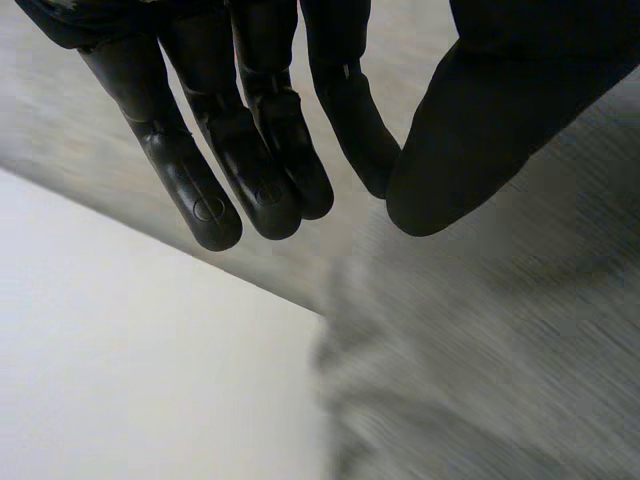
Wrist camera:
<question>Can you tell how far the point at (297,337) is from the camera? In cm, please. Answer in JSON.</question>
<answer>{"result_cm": 47.2}</answer>
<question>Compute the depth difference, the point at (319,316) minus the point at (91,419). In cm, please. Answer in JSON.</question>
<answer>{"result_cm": 10.7}</answer>
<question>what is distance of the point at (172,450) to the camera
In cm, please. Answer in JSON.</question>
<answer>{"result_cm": 39.1}</answer>
